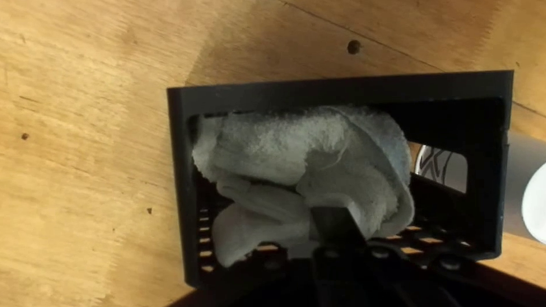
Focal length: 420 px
1. Who is nearer to the camera, pixel x=80, y=14 or pixel x=321, y=255?
[A] pixel x=80, y=14 [B] pixel x=321, y=255
[B] pixel x=321, y=255
2. distance from camera to pixel x=520, y=108?
[A] 66 centimetres [B] 16 centimetres [C] 32 centimetres [D] 135 centimetres
[C] 32 centimetres
3. Please compute the straight-line distance between pixel x=159, y=266 and pixel x=96, y=52.
[A] 9 centimetres [B] 15 centimetres
[B] 15 centimetres
4. What's the distance from my viewpoint to pixel x=96, y=52?
[A] 9 centimetres [B] 27 centimetres [C] 16 centimetres [D] 6 centimetres
[B] 27 centimetres
5. Which is closer to where the photo was taken from, pixel x=526, y=219 or pixel x=331, y=29?
[A] pixel x=331, y=29 [B] pixel x=526, y=219
[B] pixel x=526, y=219
